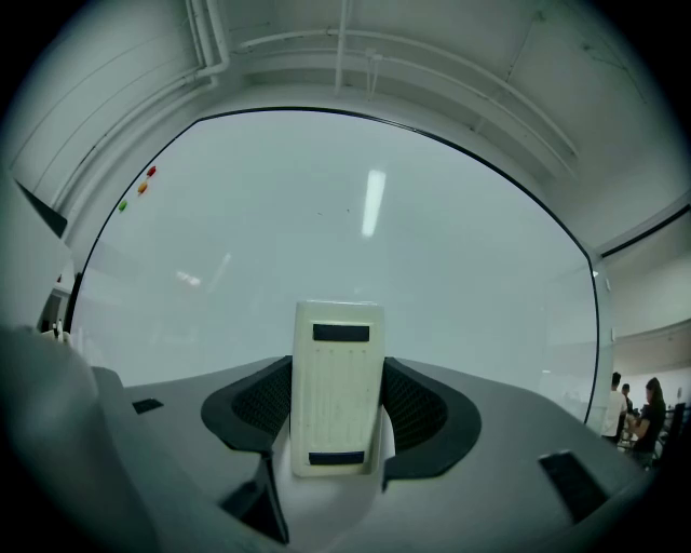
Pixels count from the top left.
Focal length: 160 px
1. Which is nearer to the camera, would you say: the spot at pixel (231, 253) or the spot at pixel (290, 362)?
spot at pixel (290, 362)
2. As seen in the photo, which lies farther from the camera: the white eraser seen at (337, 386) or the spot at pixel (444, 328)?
spot at pixel (444, 328)
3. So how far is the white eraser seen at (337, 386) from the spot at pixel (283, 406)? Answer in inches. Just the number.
1.3
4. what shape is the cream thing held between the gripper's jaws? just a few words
a rounded rectangle
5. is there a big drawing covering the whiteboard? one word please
no
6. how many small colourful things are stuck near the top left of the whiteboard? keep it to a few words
three of them
